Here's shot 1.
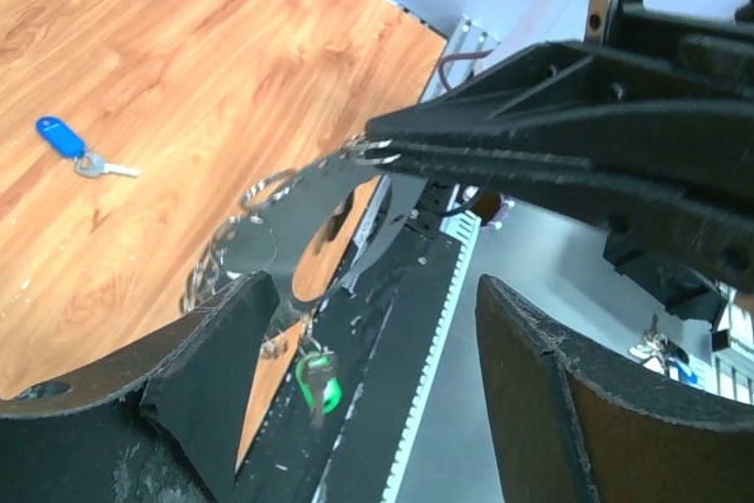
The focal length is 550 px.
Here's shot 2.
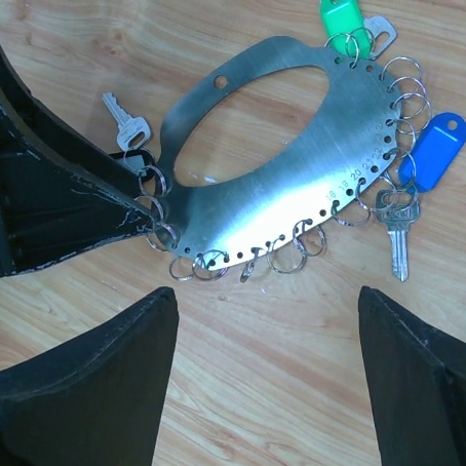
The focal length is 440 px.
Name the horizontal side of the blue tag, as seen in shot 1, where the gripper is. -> right
